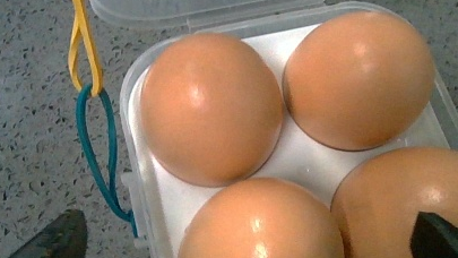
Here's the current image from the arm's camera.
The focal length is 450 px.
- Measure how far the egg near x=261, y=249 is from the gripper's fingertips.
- 0.8 centimetres.
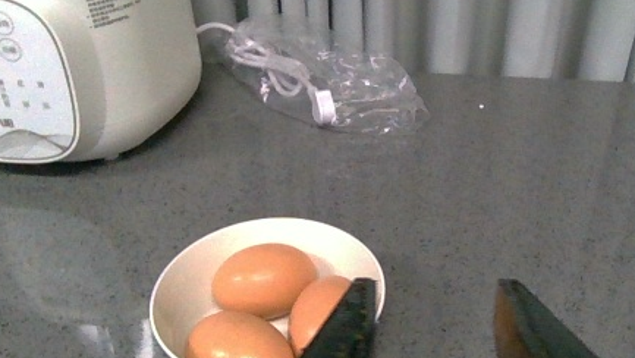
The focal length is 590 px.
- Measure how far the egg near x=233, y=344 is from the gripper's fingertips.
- 19.9 centimetres.
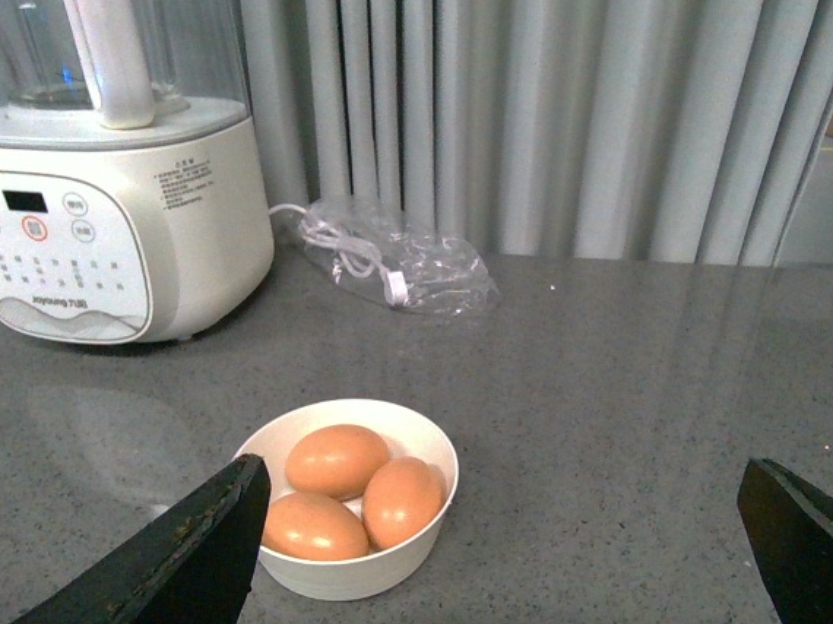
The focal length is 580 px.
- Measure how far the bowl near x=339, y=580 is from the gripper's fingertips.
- 19.2 centimetres.
